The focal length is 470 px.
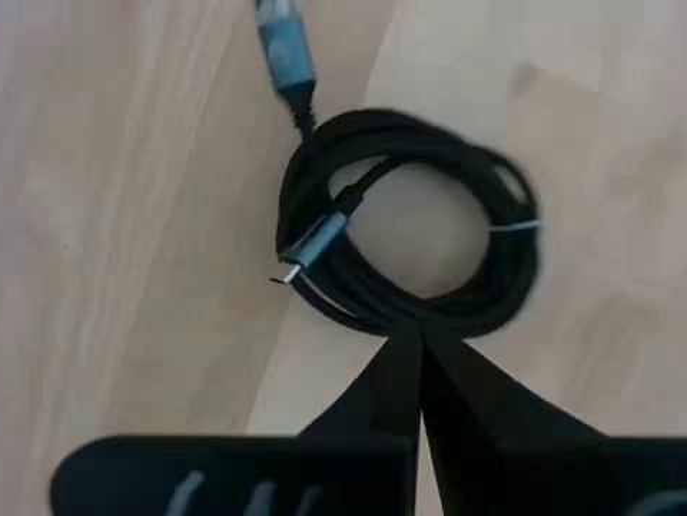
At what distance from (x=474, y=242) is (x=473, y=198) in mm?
15

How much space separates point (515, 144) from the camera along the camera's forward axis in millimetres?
157

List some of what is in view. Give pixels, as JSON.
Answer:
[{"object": "tight black USB-C cable coil", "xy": [404, 215]}]

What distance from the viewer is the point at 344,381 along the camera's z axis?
161mm

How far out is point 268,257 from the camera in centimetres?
15.6

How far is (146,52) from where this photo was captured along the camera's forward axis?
0.482 ft

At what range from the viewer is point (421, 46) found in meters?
0.151

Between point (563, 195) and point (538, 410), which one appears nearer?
point (538, 410)

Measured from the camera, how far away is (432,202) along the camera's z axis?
0.515 ft

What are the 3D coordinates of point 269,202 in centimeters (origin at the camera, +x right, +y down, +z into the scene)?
(-2.4, -1.8, 15.4)

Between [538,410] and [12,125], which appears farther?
[12,125]

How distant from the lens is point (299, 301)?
0.158 meters

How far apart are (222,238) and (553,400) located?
0.433 feet

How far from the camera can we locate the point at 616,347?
166 millimetres

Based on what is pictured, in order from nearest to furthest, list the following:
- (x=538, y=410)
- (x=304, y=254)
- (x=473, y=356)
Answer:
(x=538, y=410) < (x=473, y=356) < (x=304, y=254)

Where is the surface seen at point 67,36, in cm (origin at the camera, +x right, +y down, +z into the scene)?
(-8.3, -6.7, 14.5)

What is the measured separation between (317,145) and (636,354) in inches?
5.51

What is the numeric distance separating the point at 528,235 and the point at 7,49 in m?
0.172
